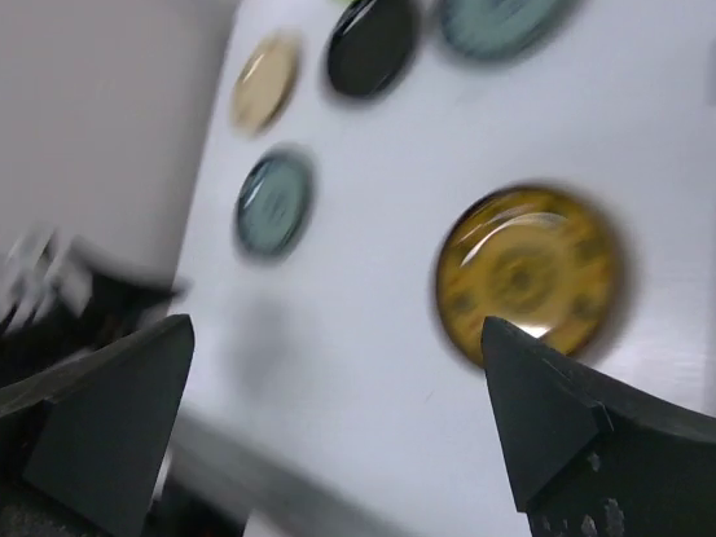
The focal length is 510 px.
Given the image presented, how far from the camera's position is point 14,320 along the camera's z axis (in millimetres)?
465

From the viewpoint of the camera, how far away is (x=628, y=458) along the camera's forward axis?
69 millimetres

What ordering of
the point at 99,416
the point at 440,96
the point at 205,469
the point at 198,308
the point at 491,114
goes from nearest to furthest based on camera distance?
the point at 99,416 < the point at 491,114 < the point at 440,96 < the point at 205,469 < the point at 198,308

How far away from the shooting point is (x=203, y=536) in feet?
1.979

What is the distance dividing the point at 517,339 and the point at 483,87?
390mm

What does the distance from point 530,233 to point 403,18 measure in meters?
0.298

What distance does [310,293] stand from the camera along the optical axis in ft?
1.885

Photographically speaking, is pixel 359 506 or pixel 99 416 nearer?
pixel 99 416

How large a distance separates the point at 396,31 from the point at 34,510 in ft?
1.845

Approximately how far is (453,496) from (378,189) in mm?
296

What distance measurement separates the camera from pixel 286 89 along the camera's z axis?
699 mm

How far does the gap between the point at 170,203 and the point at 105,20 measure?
0.314 metres

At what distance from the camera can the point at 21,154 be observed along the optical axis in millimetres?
742

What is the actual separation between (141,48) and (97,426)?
0.920 meters

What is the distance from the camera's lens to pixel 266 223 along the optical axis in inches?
26.29

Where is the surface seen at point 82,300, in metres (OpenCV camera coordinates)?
(-0.280, 0.033, 0.510)

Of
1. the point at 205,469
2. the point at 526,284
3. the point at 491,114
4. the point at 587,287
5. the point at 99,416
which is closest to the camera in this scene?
the point at 99,416

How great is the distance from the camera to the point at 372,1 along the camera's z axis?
589 mm

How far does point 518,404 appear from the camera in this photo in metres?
0.115

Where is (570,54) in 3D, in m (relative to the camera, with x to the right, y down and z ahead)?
(0.169, -0.170, 0.401)

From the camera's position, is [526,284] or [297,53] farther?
[297,53]

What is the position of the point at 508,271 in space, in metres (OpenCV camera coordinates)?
(0.118, 0.002, 0.400)

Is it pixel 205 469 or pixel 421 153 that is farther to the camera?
pixel 205 469
